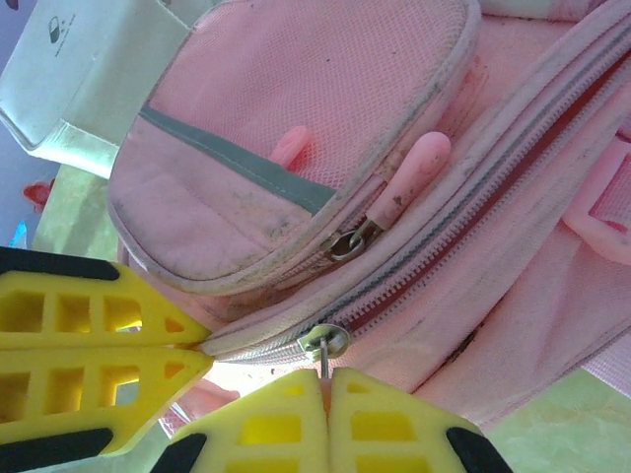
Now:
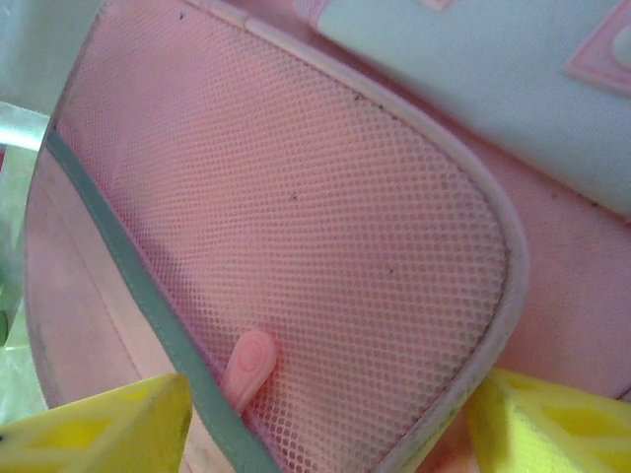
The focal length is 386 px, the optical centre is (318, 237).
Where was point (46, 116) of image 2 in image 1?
[108, 143]
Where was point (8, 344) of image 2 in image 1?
hidden
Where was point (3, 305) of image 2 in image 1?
hidden
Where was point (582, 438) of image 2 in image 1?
on the gripper
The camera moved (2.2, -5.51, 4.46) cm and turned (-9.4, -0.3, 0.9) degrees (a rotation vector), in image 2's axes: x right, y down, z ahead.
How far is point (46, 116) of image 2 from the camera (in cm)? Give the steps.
In image 1: (108, 143)
Lens distortion: small
Corrected for the turn = (108, 143) rotated by (9.4, 0.3, -0.9) degrees = (97, 76)
Parallax in x = 97 − 46 = 51 px
Pixels from centre = 97 − 318 = -221 px
Depth = (focal length × move right − pixels from centre × move ahead) ÷ parallax = (386 × 2.2 − (-221) × 4.46) ÷ 51 = (849.2 − (-985.66)) ÷ 51 = 1834.86 ÷ 51 = 36.0 cm
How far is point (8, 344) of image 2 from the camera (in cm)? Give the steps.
In image 1: hidden, so can't triangulate
Depth by eye ≈ 44.4 cm
